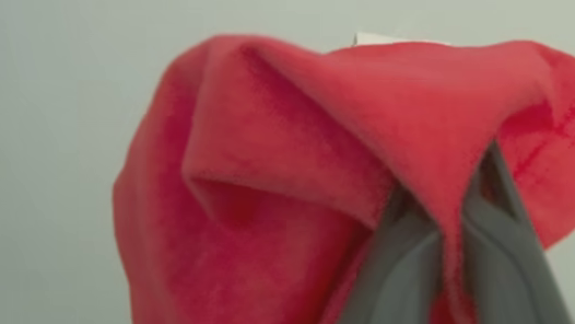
Query: Are the camera and the spot at <43, 293> more than 340 mm apart? Return a boolean.
Result: True
Query: Are the camera and the spot at <85, 96> more than 1000 mm apart? Return a boolean.
Result: False
Query: Are the camera and the spot at <27, 112> more than 1000 mm apart? Return a boolean.
Result: False
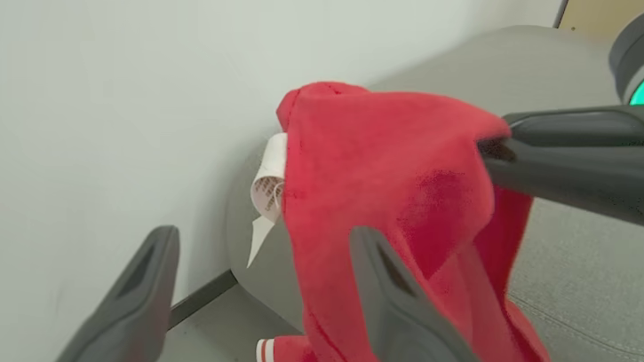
Query: Are the camera and the spot at <241, 215> more than 1100 mm apart? Return a boolean.
Result: False
Query: Are the camera and the spot at <13, 139> more than 600 mm apart? Return a boolean.
Result: False
Query: Are the camera and the spot at <207, 146> more than 1000 mm apart? Return a boolean.
Result: False
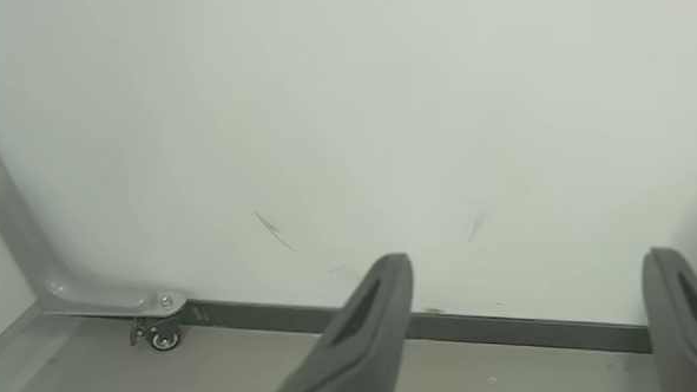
Query: Are the camera and the spot at <190, 291> more than 1400 mm apart? Return a boolean.
Result: False
Query: Are the camera and the spot at <190, 387> more than 2000 mm apart? Return a boolean.
Result: False
Query: Are the camera and the spot at <106, 275> more than 600 mm apart? Return a boolean.
Result: True
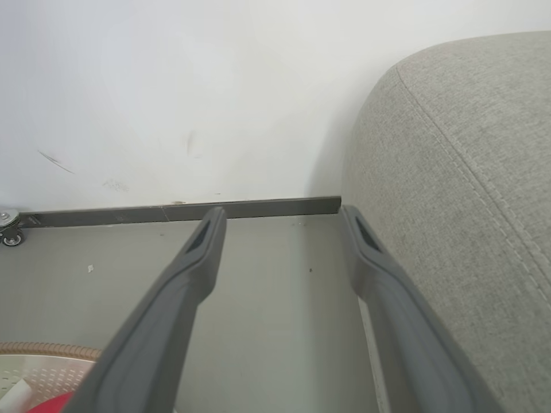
Query: Are the camera and the spot at <246, 16> more than 130 mm apart? Return a boolean.
Result: True
Query: Are the camera and the spot at <396, 74> more than 450 mm apart? Return a boolean.
Result: False
Query: Are the camera and the spot at <467, 374> more than 40 mm apart? Return a boolean.
Result: True
